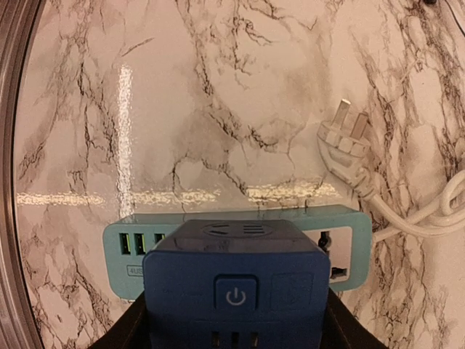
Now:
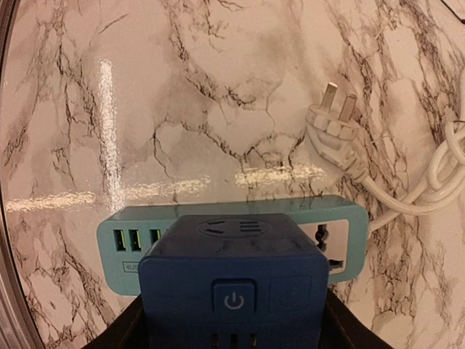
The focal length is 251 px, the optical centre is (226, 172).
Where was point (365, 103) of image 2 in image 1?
[384, 150]
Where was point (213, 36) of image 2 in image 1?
[240, 71]
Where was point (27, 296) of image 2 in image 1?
[34, 306]
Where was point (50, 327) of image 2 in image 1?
[54, 338]
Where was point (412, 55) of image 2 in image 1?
[435, 99]
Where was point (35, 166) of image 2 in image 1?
[51, 185]
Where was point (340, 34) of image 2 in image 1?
[366, 76]
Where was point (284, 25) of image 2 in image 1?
[312, 63]
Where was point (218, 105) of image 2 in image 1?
[240, 145]
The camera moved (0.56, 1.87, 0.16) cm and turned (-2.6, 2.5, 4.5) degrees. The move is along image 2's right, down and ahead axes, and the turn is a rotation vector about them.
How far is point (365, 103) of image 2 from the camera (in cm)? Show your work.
In image 1: (384, 150)
Lens distortion: too large to triangulate
Depth ≈ 16.3 cm
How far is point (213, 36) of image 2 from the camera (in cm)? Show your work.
In image 1: (240, 71)
Lens distortion: too large to triangulate
Depth ≈ 16.1 cm
